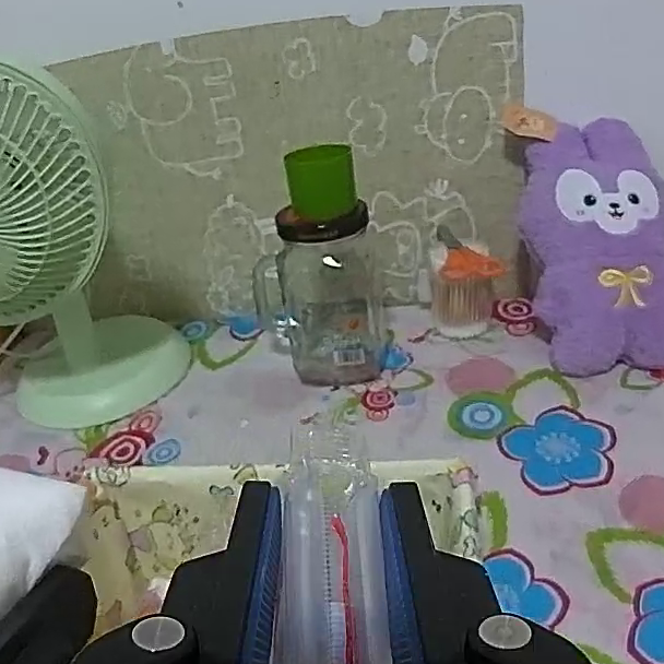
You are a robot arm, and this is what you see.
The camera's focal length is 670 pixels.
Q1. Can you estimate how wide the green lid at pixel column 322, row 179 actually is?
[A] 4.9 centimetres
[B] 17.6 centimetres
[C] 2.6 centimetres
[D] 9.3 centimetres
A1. A

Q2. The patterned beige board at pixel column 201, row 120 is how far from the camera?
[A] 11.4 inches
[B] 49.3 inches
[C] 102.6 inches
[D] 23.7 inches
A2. D

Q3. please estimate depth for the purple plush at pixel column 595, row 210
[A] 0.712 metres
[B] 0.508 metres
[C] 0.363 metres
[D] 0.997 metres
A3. B

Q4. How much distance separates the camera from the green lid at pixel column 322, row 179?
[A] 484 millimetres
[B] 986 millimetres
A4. A

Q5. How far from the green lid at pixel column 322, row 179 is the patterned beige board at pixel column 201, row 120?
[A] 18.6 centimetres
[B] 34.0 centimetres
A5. A

